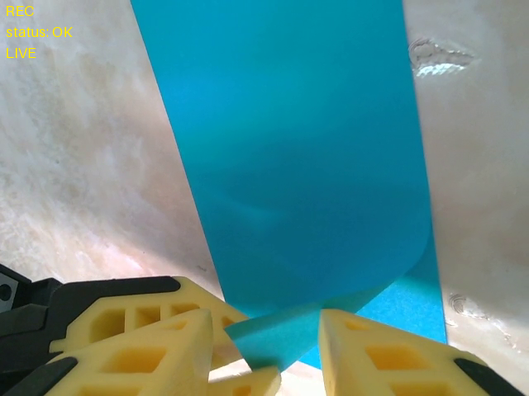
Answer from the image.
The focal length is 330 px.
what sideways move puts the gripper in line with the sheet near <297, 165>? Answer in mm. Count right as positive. 11
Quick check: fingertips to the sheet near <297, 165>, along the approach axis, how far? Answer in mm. 36
